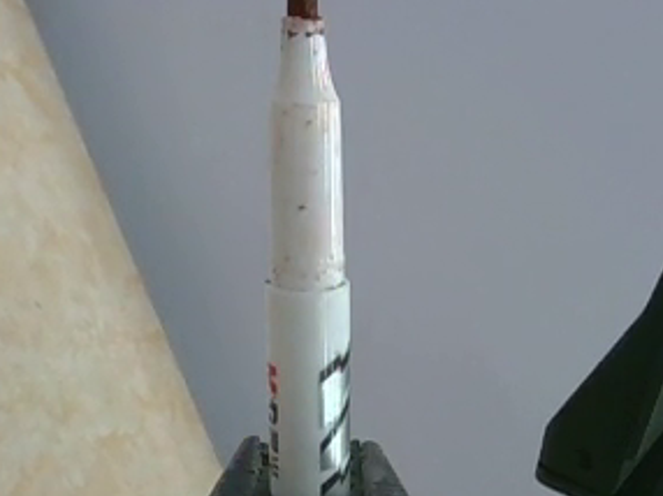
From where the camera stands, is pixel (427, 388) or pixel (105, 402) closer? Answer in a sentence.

That's pixel (105, 402).

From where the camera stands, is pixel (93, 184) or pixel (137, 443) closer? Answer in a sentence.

That's pixel (137, 443).

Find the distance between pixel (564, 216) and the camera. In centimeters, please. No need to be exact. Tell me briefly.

Around 74 centimeters.

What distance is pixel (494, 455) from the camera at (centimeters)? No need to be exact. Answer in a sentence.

That's 75 centimeters.

